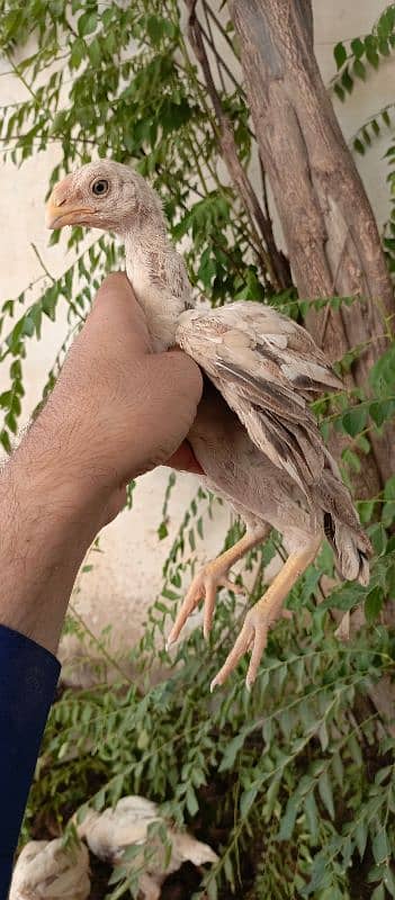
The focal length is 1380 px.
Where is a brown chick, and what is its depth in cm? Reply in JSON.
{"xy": [232, 407], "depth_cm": 61.2}
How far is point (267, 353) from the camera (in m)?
0.619
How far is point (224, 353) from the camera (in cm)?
60.8
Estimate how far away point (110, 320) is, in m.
0.617
